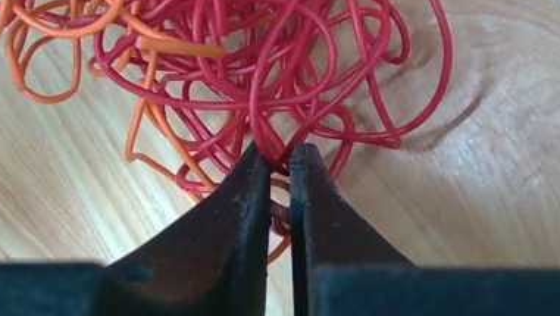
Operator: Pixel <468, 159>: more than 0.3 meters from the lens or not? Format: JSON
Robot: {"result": false}
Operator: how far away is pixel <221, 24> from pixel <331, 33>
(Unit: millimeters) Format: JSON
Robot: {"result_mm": 27}
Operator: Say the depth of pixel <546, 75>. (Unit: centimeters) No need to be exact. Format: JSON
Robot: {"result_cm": 14}
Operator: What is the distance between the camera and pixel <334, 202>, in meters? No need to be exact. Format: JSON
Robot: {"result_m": 0.11}
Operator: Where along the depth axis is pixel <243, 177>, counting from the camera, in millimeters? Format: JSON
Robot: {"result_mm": 119}
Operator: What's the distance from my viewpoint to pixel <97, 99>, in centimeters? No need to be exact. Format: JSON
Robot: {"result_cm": 21}
